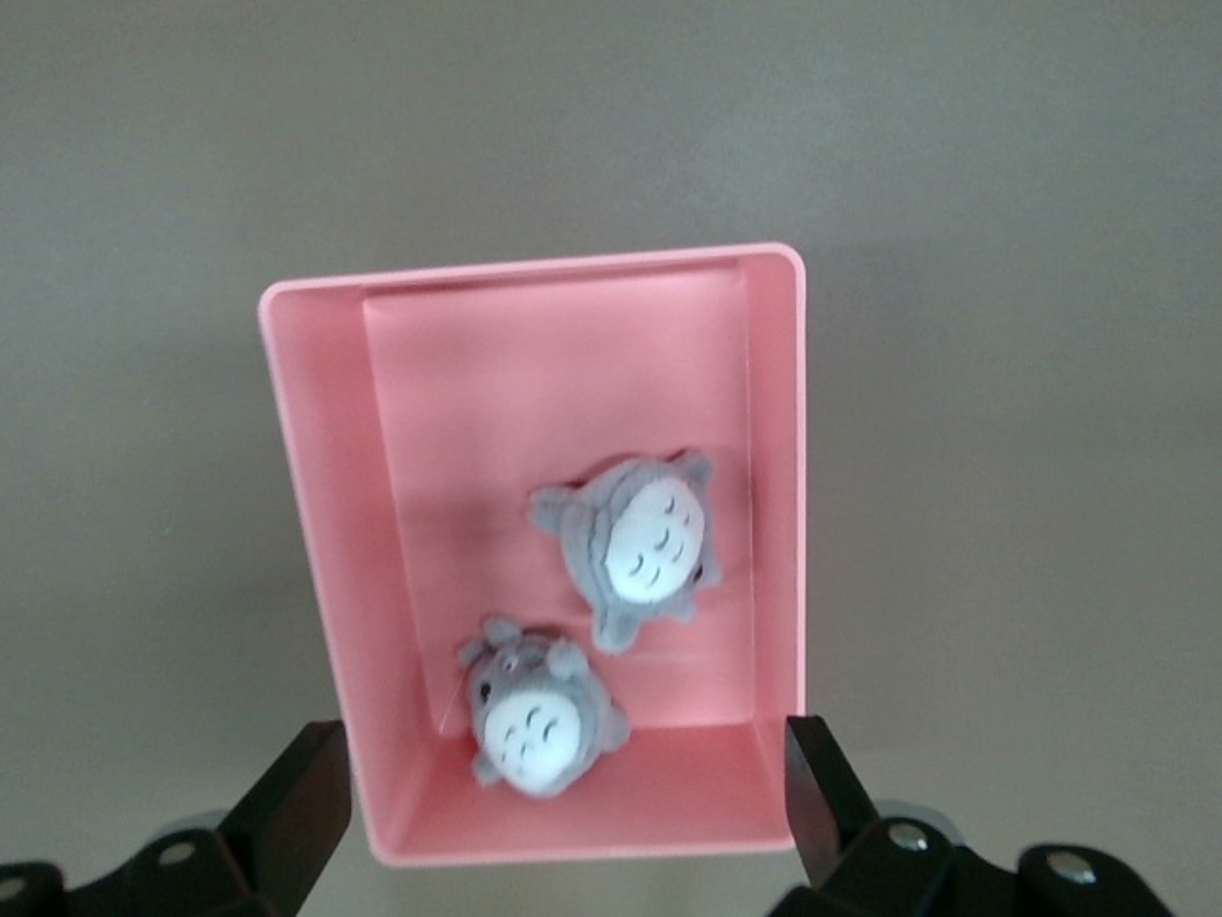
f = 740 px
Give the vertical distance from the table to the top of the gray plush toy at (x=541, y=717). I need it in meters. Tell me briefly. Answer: It reaches 0.073 m.
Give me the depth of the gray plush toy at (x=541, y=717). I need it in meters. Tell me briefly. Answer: 0.418 m.
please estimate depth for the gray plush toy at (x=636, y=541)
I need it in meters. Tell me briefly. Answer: Its depth is about 0.383 m.
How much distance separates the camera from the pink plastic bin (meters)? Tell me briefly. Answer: Looks like 0.438 m.
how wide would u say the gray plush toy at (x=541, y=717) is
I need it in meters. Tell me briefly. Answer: Best guess: 0.081 m.
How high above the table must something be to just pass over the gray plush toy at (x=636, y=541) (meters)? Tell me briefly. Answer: It reaches 0.072 m.
